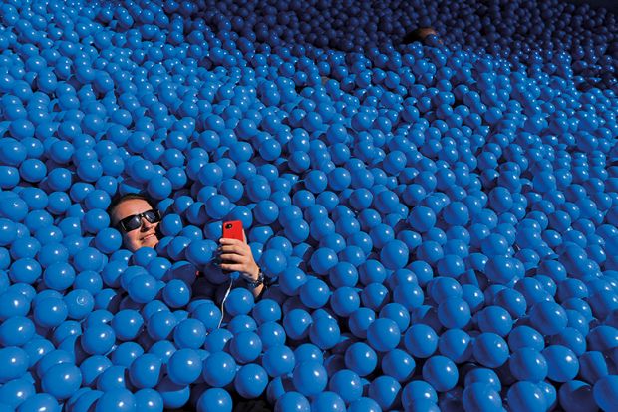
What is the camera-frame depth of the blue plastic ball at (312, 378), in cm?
135.2
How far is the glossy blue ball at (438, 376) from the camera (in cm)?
138.0
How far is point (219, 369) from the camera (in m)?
1.359
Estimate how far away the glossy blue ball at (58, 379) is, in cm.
130.0
